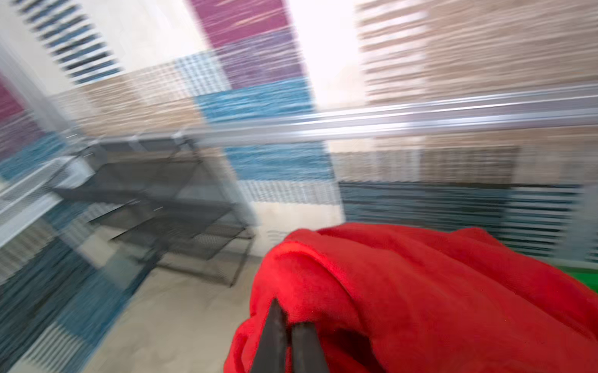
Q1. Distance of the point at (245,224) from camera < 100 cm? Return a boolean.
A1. True

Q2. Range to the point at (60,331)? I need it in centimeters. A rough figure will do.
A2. 64 cm

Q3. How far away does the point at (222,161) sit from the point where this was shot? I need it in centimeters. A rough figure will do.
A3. 53 cm

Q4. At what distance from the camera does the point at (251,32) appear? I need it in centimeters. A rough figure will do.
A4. 33 cm

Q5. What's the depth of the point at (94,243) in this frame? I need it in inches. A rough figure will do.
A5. 27 in

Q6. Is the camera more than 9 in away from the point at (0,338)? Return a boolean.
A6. True

